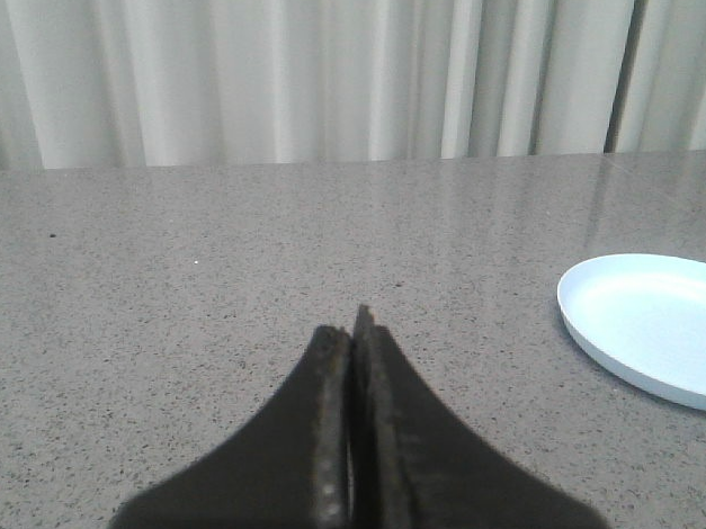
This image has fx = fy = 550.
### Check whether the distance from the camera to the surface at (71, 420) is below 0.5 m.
Yep.

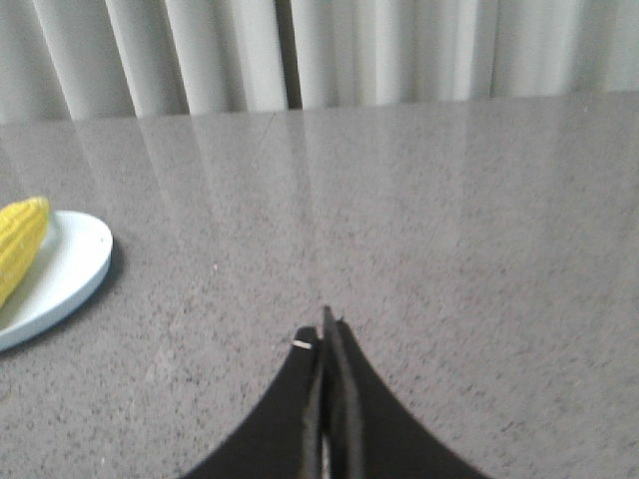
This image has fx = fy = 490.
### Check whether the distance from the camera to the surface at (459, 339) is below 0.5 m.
Yep.

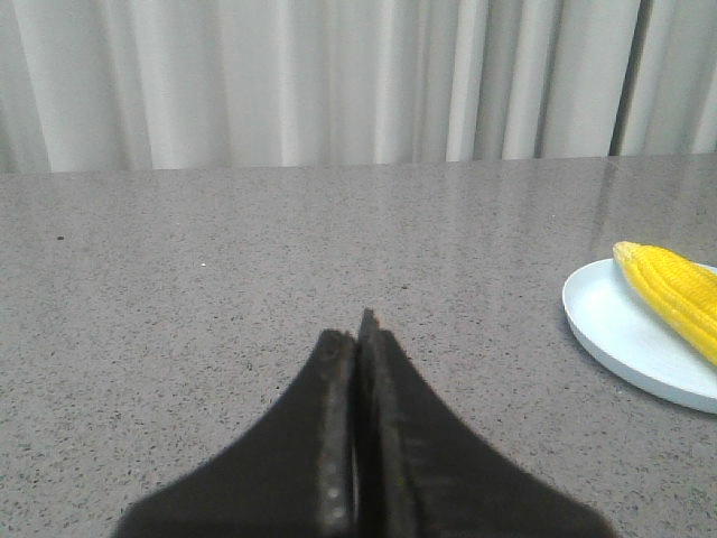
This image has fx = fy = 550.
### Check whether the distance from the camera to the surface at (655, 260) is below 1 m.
Yep.

